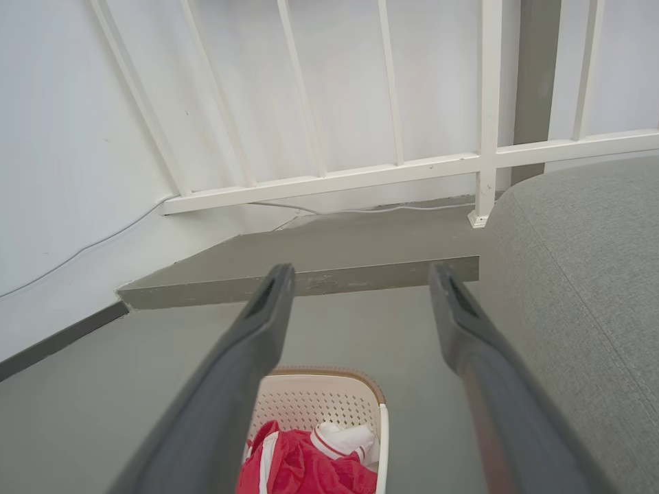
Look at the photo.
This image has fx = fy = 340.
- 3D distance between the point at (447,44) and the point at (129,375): 43.8 inches.
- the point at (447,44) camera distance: 33.2 inches.
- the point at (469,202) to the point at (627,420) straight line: 32.7 inches.
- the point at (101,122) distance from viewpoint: 31.8 inches.
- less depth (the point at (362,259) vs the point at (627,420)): The point at (627,420).
